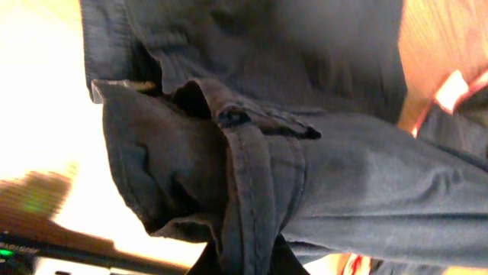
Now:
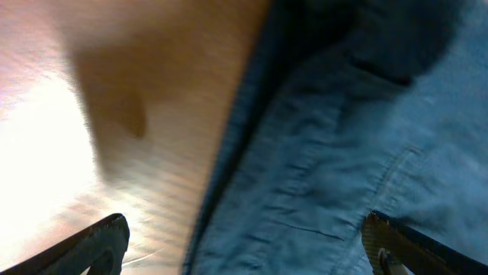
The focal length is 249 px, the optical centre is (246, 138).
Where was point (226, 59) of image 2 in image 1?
out of view
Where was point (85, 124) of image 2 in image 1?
out of view
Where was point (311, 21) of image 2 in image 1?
out of view
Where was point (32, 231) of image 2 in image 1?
[48, 26]
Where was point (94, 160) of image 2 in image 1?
out of view
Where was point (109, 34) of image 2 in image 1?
out of view
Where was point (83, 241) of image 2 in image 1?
on the gripper
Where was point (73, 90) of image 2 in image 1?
out of view
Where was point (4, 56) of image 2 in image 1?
out of view
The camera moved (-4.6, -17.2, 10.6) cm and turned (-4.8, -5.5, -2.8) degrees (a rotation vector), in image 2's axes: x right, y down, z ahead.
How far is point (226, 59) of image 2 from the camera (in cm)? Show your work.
In image 1: out of view, so can't triangulate
Depth by eye: about 12.1 cm
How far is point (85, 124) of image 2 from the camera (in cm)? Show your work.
In image 1: out of view, so can't triangulate
Depth by eye: about 11.0 cm
